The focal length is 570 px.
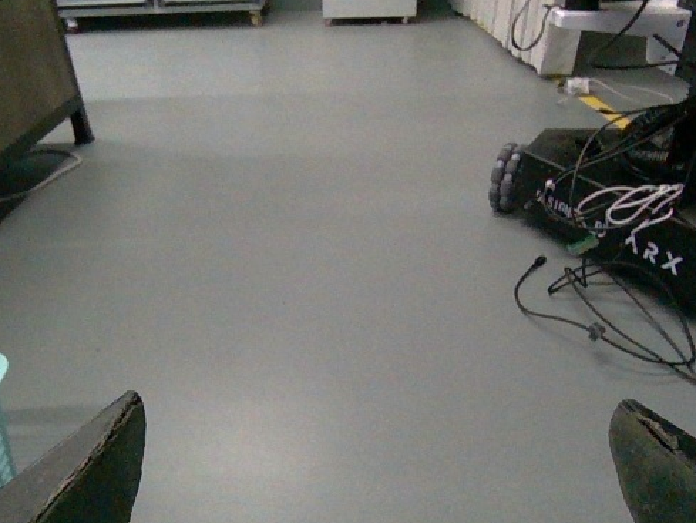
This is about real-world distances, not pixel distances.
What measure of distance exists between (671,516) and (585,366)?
2.778ft

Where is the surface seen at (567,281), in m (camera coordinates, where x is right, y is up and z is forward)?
(0.410, -0.038, 1.072)

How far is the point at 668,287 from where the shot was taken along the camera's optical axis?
0.949m

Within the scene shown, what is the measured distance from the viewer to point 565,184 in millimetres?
1118

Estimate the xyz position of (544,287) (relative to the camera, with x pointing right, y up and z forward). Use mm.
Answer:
(364, -48, 1062)

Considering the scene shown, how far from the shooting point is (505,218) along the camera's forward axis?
130.5 cm

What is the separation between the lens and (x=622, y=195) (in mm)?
1047

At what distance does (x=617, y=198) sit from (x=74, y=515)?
3.656 feet

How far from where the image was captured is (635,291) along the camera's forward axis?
1027mm

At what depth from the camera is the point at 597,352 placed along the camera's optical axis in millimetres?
893

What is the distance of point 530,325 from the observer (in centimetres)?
95.4

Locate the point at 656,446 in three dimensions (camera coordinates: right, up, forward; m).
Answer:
(0.048, -0.029, 0.087)

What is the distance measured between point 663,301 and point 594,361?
240mm

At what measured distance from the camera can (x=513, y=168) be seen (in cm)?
122.7

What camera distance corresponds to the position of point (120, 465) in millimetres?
85
